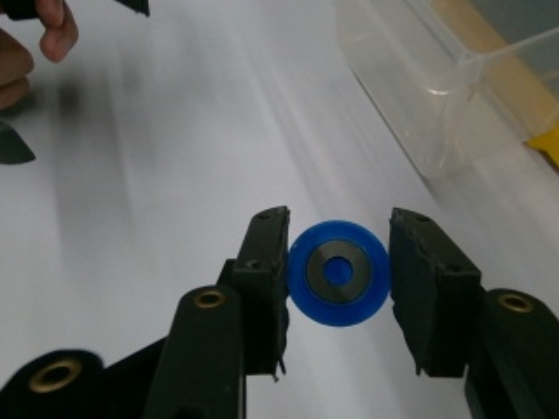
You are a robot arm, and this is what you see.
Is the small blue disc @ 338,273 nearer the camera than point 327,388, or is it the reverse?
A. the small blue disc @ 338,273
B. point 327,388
A

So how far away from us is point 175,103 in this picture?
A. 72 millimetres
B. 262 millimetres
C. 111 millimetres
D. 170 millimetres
B

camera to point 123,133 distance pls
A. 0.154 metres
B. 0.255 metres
B

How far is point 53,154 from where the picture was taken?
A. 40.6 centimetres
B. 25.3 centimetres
B

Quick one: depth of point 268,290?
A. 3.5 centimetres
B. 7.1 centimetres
B

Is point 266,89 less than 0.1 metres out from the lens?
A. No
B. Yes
A

